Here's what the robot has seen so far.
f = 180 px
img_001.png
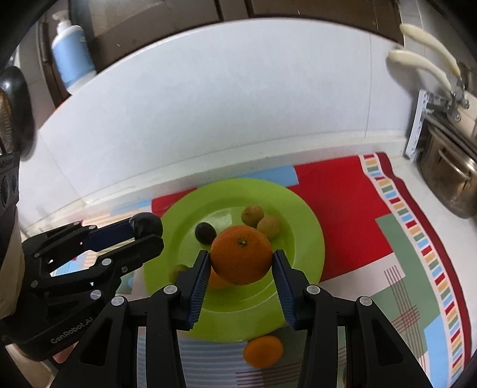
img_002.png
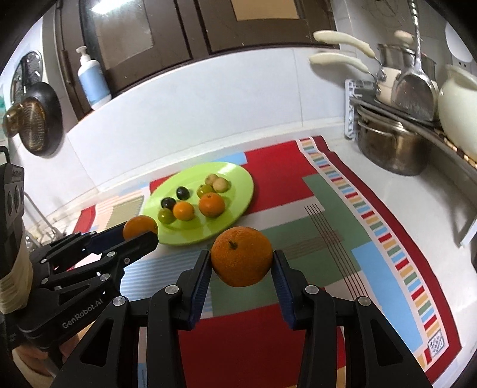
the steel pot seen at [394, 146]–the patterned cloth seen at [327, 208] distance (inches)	8.0
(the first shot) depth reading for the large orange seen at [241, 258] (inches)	4.0
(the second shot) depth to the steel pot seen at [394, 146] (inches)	9.9
